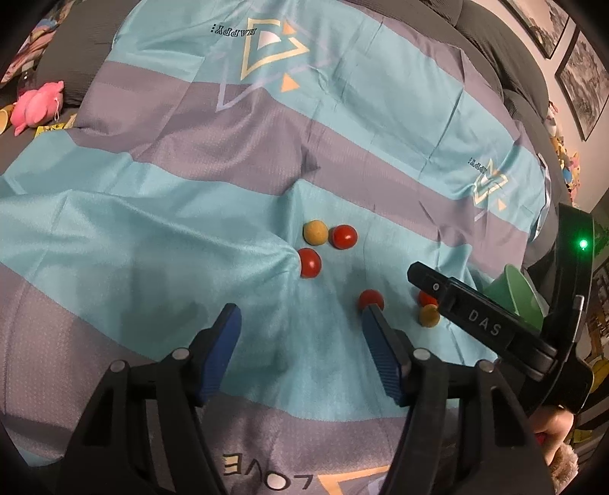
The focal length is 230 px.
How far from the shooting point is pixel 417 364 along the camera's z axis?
68mm

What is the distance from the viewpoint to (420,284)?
16.3 cm

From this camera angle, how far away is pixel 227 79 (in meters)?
0.268

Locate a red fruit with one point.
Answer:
(370,299)

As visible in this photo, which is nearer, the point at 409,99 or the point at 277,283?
the point at 277,283

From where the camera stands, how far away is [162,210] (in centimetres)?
18.4

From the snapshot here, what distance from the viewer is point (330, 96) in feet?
1.086

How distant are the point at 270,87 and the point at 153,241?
273mm

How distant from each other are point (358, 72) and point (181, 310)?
1.360ft

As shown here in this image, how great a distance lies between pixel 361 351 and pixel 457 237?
277 millimetres

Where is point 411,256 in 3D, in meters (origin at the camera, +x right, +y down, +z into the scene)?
(0.149, 0.009, 0.304)

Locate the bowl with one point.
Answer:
(514, 293)

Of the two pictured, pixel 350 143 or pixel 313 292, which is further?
pixel 350 143

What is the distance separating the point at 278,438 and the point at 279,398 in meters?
0.029

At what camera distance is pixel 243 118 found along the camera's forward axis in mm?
272

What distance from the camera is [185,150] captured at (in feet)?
0.825

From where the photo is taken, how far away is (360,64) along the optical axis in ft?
0.960

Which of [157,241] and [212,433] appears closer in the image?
[212,433]

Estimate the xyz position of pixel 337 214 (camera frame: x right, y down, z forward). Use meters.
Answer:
(0.039, -0.042, 0.276)
